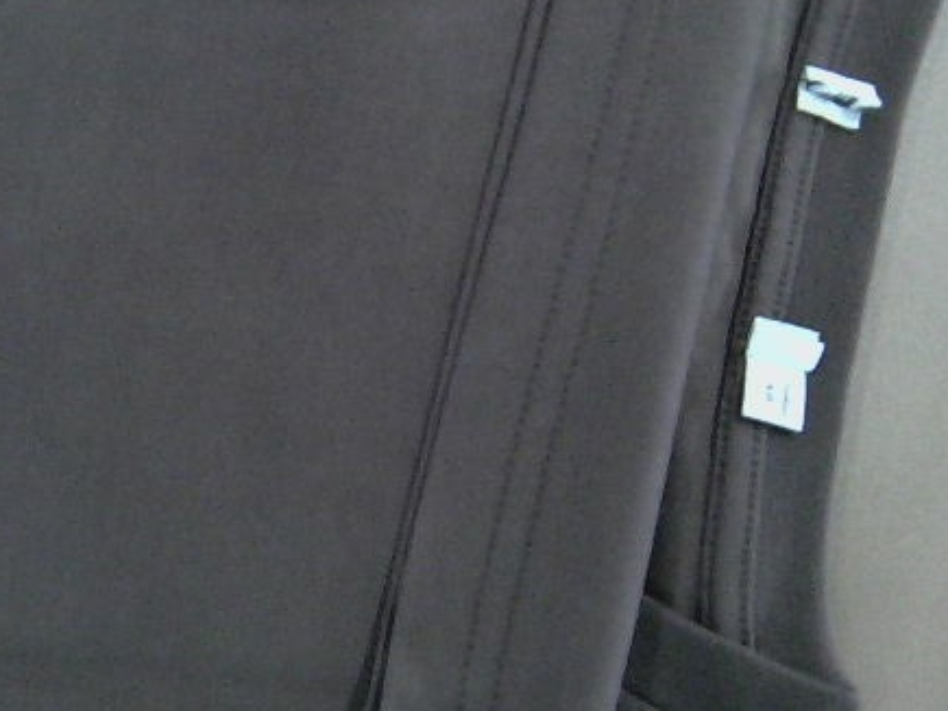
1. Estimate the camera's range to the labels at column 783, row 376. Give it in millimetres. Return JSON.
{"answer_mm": 183}
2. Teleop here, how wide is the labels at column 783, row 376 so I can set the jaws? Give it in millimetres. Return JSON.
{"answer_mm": 12}
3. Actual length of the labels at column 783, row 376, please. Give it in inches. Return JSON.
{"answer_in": 0.7}
